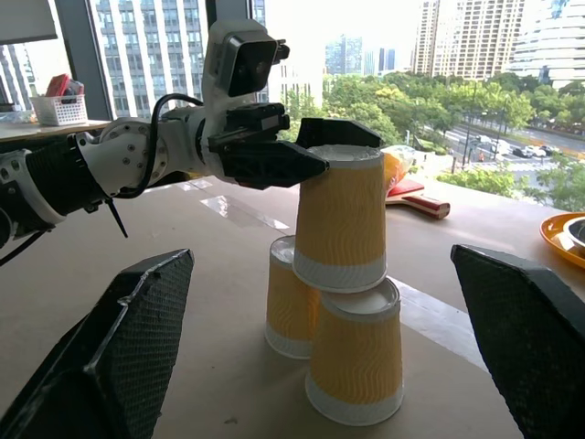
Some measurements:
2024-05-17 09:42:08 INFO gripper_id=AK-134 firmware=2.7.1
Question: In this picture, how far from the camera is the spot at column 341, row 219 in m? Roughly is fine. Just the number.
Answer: 0.22

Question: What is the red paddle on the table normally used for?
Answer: It is normally used to hit the ball in table tennis.

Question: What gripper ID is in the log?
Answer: The gripper ID in the log is AK-134.

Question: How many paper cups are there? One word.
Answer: Three

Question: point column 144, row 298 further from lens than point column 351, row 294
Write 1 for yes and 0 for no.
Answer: 0

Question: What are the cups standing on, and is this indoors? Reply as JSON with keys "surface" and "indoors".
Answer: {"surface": "table", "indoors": true}

